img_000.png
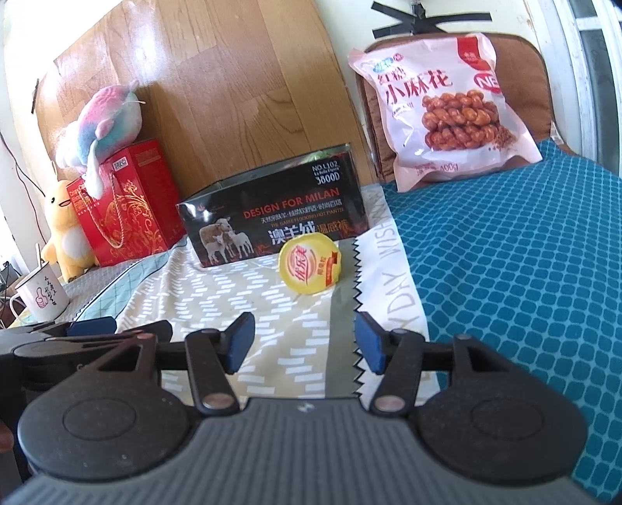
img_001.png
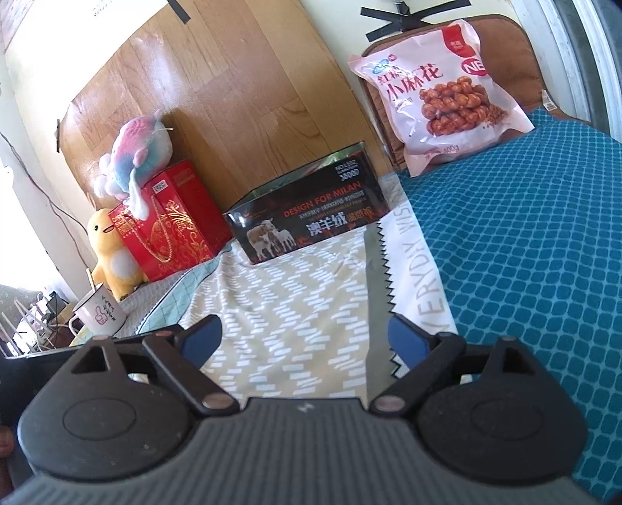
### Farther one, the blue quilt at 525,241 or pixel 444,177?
Pixel 444,177

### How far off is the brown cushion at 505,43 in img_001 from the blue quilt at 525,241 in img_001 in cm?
46.8cm

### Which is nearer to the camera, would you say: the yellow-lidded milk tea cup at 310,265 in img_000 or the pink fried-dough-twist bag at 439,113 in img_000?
The yellow-lidded milk tea cup

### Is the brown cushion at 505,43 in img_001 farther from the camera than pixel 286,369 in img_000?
Yes

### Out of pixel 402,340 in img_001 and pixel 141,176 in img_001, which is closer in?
Pixel 402,340 in img_001

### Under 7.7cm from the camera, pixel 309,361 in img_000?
No

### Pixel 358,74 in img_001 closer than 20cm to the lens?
No

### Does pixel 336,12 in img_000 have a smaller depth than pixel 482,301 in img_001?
No

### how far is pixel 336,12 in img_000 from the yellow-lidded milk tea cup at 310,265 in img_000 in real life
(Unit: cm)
43.1cm

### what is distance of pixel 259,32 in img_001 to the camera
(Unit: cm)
41.9cm

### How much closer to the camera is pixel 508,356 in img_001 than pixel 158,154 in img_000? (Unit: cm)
41.3cm

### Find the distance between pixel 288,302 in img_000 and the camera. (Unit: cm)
22.3cm

